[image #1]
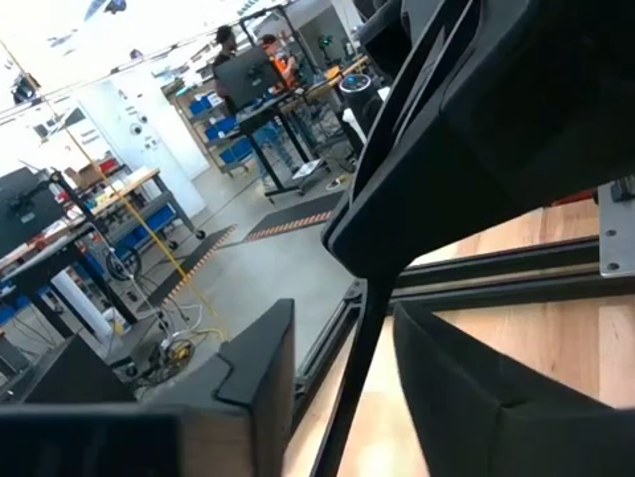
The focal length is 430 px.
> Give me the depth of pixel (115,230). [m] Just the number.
3.9
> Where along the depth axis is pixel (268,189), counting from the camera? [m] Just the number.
5.0
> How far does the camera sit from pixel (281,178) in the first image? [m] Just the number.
4.9
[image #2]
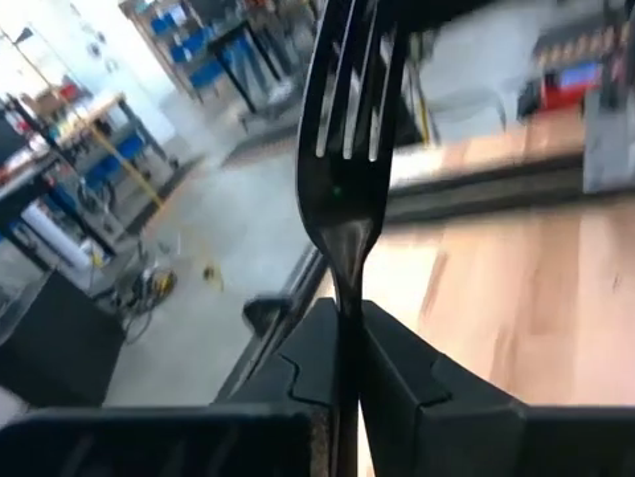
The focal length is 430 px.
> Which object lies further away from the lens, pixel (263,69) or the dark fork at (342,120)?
pixel (263,69)
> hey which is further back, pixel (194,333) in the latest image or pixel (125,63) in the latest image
pixel (125,63) in the latest image
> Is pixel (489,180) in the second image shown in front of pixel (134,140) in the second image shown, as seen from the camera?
Yes
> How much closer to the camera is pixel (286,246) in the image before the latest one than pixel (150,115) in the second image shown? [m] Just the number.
1.6
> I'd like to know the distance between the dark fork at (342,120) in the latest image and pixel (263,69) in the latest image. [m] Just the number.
5.1
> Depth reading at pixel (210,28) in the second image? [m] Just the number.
4.0
